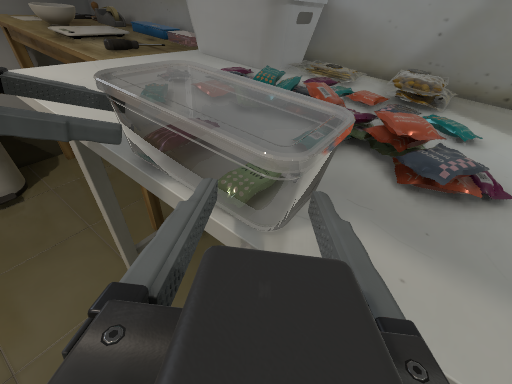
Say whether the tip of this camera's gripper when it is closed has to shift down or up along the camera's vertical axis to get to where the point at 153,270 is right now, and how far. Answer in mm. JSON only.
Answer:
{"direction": "down", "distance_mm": 25}

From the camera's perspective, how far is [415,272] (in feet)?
0.594

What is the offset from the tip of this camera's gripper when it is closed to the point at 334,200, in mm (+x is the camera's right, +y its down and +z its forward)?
(74, 6, 70)

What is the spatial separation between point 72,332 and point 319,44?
3.977 feet

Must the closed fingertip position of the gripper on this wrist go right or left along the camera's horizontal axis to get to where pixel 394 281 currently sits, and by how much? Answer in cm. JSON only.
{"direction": "right", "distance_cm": 9.6}

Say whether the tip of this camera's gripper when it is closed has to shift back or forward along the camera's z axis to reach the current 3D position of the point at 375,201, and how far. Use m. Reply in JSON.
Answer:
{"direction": "forward", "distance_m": 0.075}

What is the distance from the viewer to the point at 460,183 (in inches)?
9.86

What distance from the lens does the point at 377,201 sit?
244mm

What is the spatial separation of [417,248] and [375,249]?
1.50 inches

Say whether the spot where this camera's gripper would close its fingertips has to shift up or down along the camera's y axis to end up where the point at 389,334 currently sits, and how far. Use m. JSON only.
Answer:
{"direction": "down", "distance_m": 0.033}

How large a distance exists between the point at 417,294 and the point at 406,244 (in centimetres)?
4.7

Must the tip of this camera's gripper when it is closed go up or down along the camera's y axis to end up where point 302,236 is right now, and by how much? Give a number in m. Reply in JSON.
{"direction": "down", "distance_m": 0.035}

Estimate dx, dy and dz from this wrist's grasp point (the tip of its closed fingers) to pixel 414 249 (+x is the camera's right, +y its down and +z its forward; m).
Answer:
(0.127, 0.046, 0.030)

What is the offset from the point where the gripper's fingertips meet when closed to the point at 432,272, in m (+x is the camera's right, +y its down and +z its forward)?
(0.130, 0.060, 0.014)

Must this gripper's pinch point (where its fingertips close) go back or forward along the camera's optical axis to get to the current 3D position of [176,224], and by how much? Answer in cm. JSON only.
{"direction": "back", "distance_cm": 6.0}

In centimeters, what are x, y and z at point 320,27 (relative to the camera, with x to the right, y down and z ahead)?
(19.1, -48.7, 70.2)

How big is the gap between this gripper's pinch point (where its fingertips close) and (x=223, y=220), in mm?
54

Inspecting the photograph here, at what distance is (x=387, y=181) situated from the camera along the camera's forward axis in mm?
274

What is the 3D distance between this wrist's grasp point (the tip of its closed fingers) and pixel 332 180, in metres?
0.127

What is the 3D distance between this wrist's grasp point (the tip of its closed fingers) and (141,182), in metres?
0.163
